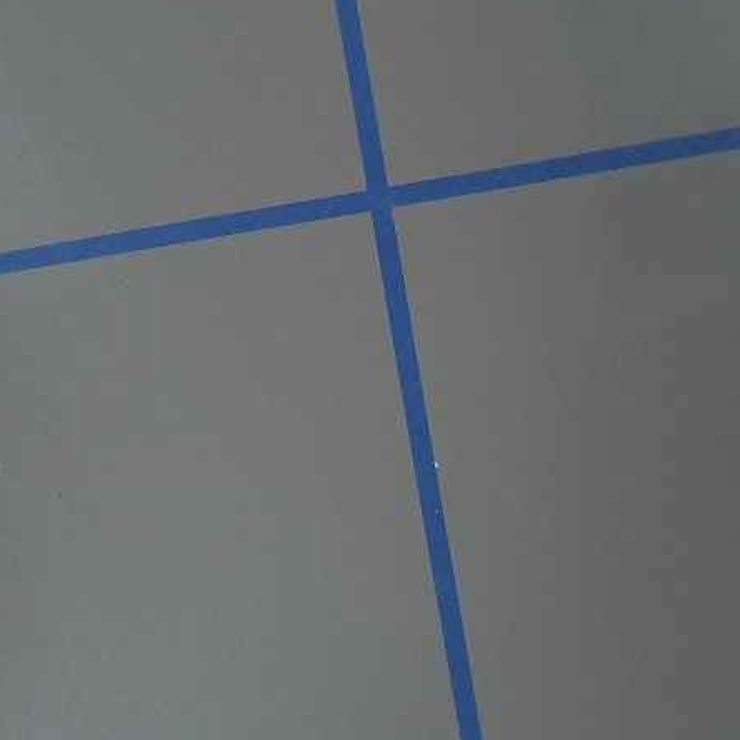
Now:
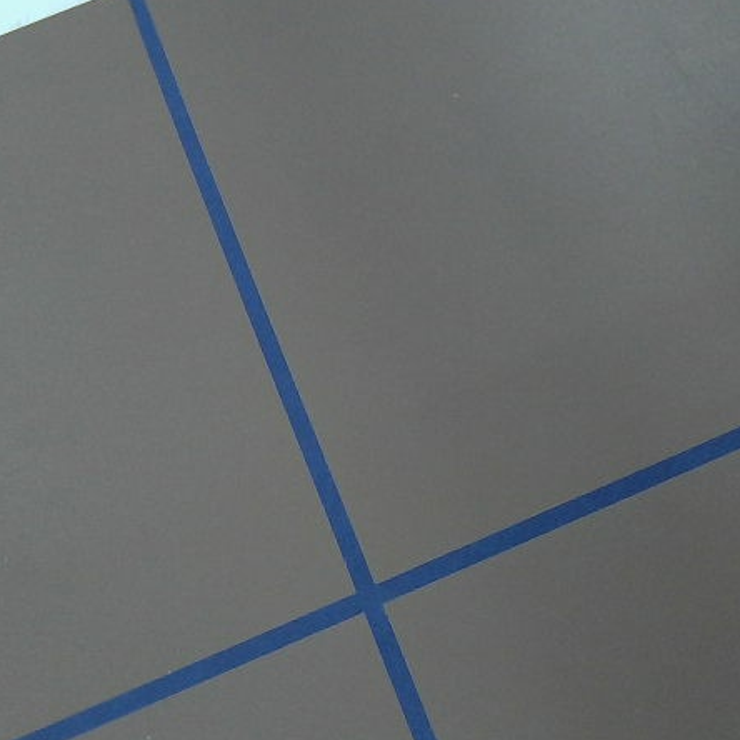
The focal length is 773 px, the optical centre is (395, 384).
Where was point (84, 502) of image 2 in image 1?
[95, 28]
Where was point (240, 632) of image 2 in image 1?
[240, 201]
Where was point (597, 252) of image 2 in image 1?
out of view
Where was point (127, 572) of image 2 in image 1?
[131, 113]
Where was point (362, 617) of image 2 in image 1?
[368, 215]
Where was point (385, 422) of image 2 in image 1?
[439, 18]
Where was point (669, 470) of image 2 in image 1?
[724, 142]
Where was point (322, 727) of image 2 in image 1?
[305, 311]
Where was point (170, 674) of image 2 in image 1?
[161, 226]
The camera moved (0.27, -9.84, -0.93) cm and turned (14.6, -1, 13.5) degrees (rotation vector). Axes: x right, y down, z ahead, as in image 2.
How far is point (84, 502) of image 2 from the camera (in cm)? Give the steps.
Match in image 1: (95, 28)
Lens distortion: small
With the camera's turn undone = (95, 28) rotated by (-14.6, 1, -13.5) degrees = (83, 316)
Shift in y = 316 - 502 = -186 px
Pixels from centre = 316 - 384 = -68 px
Depth = (focal length * move down - pixels from centre * move ahead) / shift = (773 * (-9.84) - (-68) * (-0.93)) / (-186) = (-7606.32 - 63.24) / (-186) = -7669.56 / (-186) = 41.2 cm
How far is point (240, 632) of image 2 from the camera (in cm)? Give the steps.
Match in image 1: (240, 201)
Lens distortion: small
With the camera's turn undone = (240, 201) rotated by (-14.6, 1, -13.5) degrees = (242, 438)
Shift in y = 438 - 632 = -194 px
Pixels from centre = 438 - 384 = 54 px
Depth = (focal length * move down - pixels from centre * move ahead) / shift = (773 * (-9.84) - 54 * (-0.93)) / (-194) = (-7606.32 - (-50.22)) / (-194) = -7556.1 / (-194) = 38.9 cm
